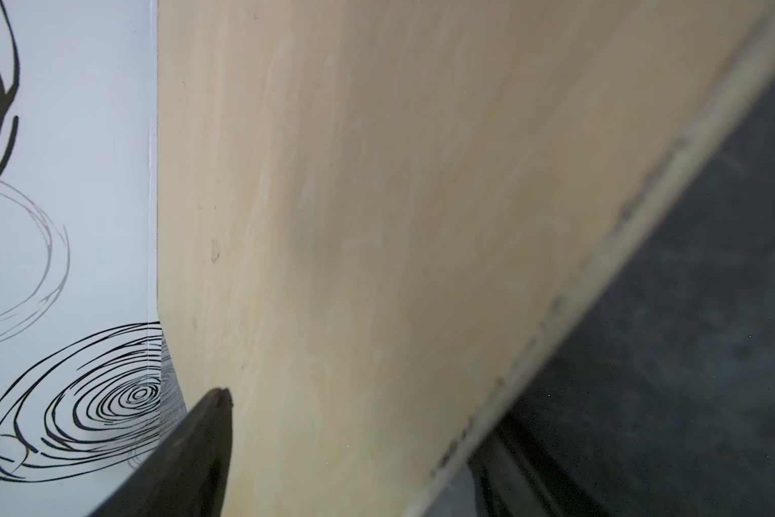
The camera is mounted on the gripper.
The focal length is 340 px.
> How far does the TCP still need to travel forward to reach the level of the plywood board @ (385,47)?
~0.044 metres
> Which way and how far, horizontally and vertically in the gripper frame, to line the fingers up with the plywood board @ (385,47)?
right by 0.010 metres, then up by 0.083 metres
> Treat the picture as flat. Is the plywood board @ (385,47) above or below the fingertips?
above
